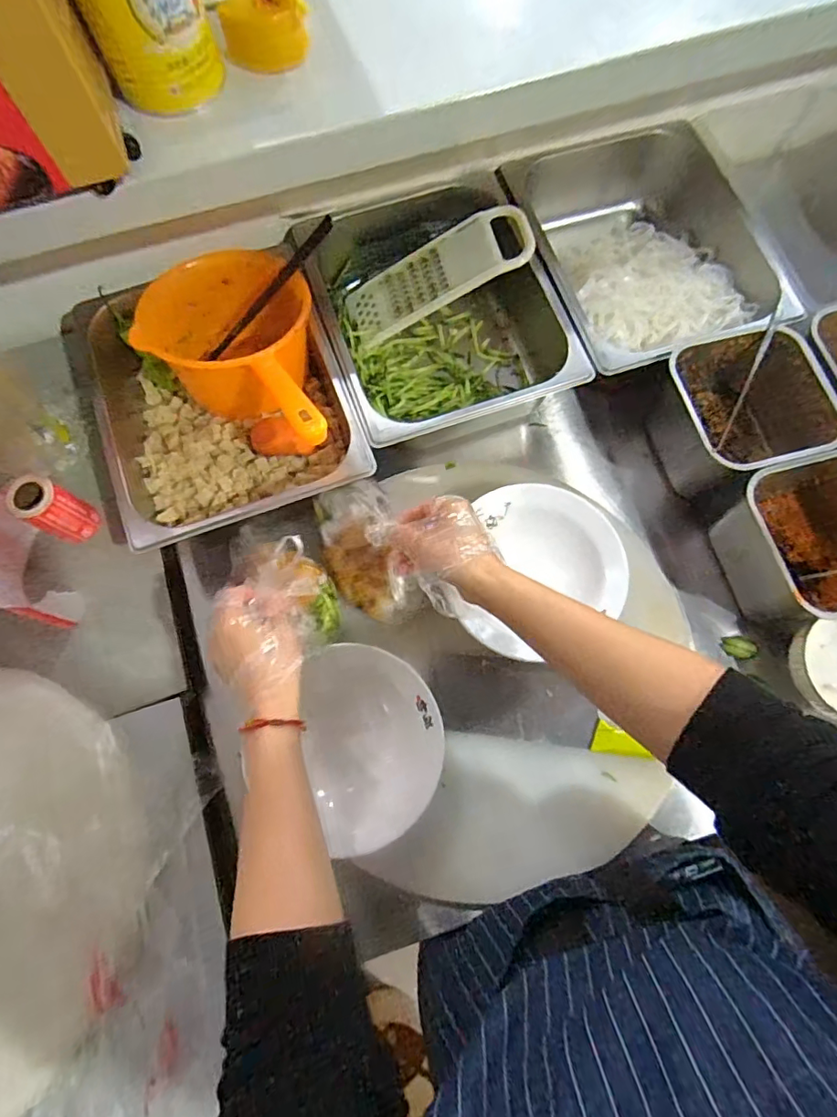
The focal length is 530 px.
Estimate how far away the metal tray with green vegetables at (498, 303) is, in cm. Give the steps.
Edges: (332, 347), (547, 272)
Real size ≈ 28.5 cm
Apparent size = √((547 - 332)² + (347 - 272)²) = 228 px
Distance = focal length · real size / apparent size = 530 · 28.5 / 228 = 66.2 cm
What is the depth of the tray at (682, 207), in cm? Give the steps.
Edges: (562, 148), (667, 358)
Real size ≈ 30.1 cm
Apparent size = √((667 - 562)² + (358 - 148)²) = 235 px
Distance = focal length · real size / apparent size = 530 · 30.1 / 235 = 67.9 cm
